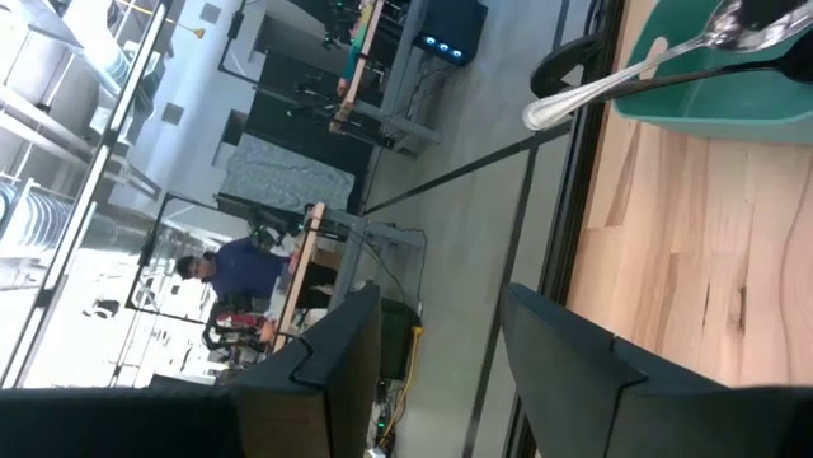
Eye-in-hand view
### Calculate the gripper-frame translation, excluding approach, that aligns the gripper with the black spoon at (792,64). Report lengths in cm.
right: 21.3 centimetres, up: 6.7 centimetres

### How far does the hand need to go straight ahead to be even with the black spoon at (792,64), in cm?
16.2 centimetres

